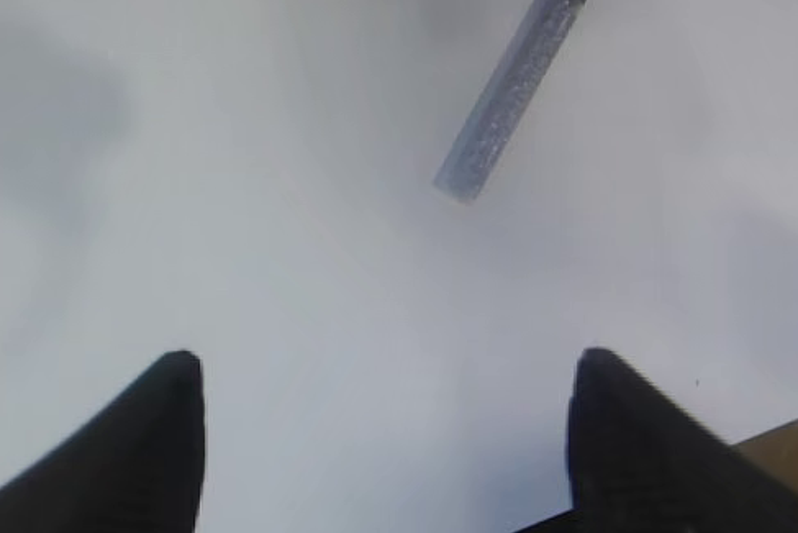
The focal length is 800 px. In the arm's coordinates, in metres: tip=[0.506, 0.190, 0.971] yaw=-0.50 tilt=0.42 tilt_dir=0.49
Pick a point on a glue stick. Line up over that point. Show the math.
Glue stick: at (525, 61)
Where the gripper would land: (258, 261)
Gap right in the image ≈ 0.110 m
Gap up in the image ≈ 0.083 m
Image right, in the arm's axes = (cos(yaw), sin(yaw)) = (cos(-0.50), sin(-0.50)) = (0.878, -0.479)
Image up, in the arm's axes = (-sin(yaw), cos(yaw)) = (0.479, 0.878)
Move = gap right × image right + gap up × image up = 0.110 × (0.878, -0.479) + 0.083 × (0.479, 0.878) = (0.136, 0.020) m
Goal = tip + move = (0.506, 0.190) + (0.136, 0.020) = (0.642, 0.210) m
Length of the move = √(0.136² + 0.020²) = 0.137 m
Already lined up (within 0.02 m)? 0.137 ≥ 0.02, so no
